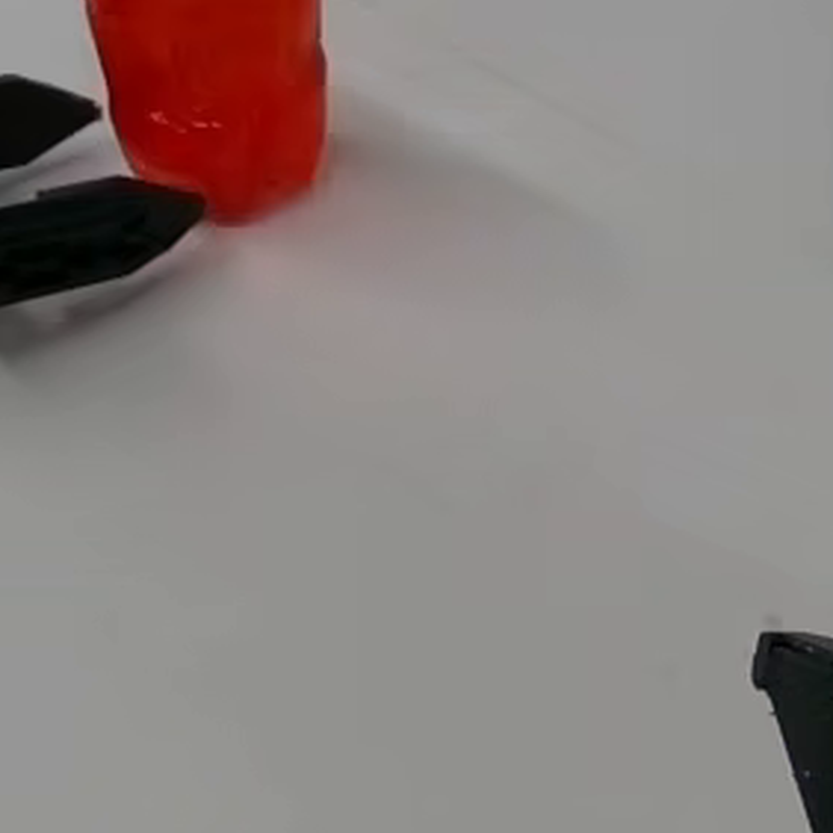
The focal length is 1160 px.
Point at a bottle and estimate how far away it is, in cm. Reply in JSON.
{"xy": [199, 16], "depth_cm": 32.2}
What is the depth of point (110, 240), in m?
0.33
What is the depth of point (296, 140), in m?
0.36
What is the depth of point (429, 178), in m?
0.39
